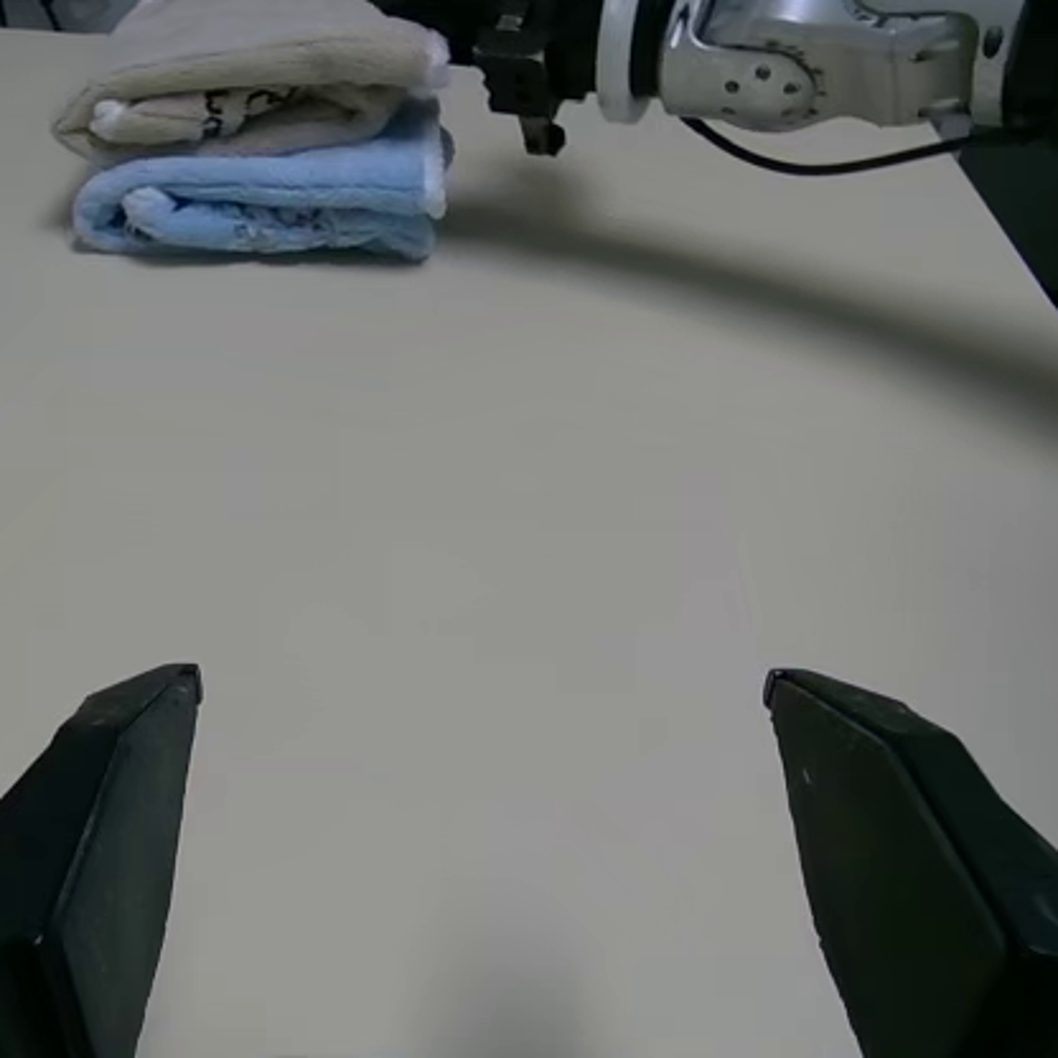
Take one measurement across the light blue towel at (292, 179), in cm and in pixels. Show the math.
True size ≈ 14.7 cm
Edge pixels: (90, 179), (443, 179)
Size in pixels = 443 − 90 = 353 px
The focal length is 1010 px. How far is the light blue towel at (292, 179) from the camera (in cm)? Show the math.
Depth = focal length × true size / size in pixels = 1010 × 14.7 / 353 = 42.1 cm
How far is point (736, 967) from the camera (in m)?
0.192
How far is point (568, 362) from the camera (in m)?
0.373
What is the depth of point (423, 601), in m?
0.262
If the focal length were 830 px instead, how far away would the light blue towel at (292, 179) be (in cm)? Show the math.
Depth = focal length × true size / size in pixels = 830 × 14.7 / 353 = 34.6 cm
